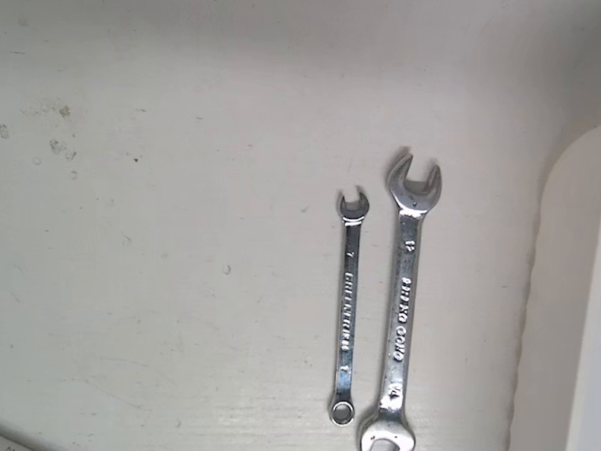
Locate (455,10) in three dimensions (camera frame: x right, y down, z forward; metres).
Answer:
(0.074, -0.095, 0.237)

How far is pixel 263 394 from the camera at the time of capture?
0.25 m

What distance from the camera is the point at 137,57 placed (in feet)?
0.75

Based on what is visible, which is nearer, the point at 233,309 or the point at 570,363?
the point at 570,363

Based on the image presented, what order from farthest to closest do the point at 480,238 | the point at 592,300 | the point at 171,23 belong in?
the point at 480,238
the point at 171,23
the point at 592,300

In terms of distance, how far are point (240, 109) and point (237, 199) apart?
0.128 feet

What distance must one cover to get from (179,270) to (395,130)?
121 mm

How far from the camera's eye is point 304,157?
0.24m

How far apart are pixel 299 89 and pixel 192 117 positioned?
51 millimetres

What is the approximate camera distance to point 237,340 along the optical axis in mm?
247

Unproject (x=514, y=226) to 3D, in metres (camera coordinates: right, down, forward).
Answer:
(0.110, 0.001, 0.252)

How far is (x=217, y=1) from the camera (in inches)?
9.00

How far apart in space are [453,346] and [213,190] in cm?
14.3

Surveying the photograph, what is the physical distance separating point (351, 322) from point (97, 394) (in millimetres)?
128

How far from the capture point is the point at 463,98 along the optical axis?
242mm

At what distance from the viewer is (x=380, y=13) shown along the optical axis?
235mm

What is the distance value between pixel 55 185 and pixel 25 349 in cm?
7.4

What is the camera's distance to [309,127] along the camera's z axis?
23.8 cm

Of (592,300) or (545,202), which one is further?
(545,202)

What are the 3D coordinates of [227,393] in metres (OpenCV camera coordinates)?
(-0.036, 0.079, 0.249)

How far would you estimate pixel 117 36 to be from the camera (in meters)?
0.23

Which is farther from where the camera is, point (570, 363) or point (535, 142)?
point (535, 142)

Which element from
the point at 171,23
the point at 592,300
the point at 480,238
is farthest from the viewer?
the point at 480,238
